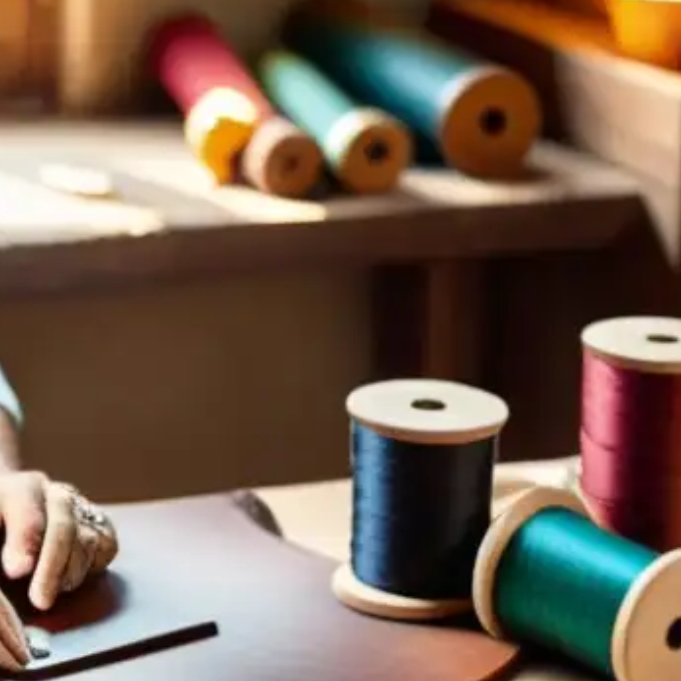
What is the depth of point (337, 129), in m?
4.21
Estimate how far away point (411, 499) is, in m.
2.87
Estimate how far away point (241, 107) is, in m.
4.23
